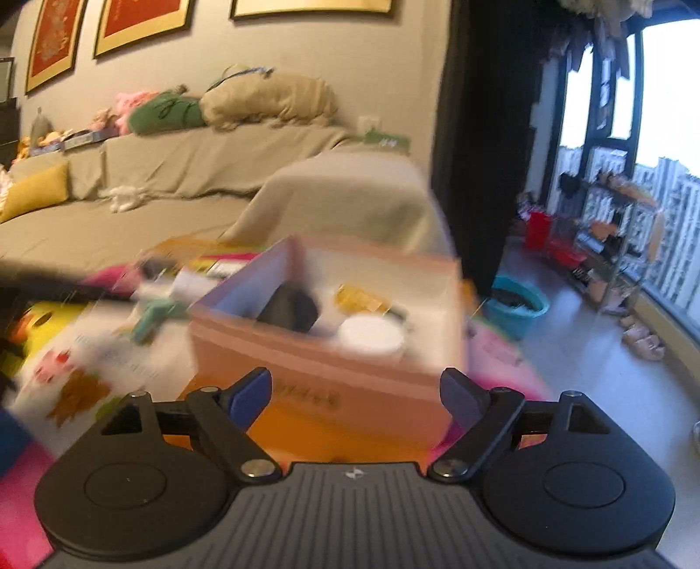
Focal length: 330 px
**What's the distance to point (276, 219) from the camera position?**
50 centimeters.

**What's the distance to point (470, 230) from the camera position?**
101 centimeters.

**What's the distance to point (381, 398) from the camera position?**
21 centimeters.

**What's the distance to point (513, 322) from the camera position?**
124 centimeters.

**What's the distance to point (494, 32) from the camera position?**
63 centimeters.

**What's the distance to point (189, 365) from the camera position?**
26 centimeters.

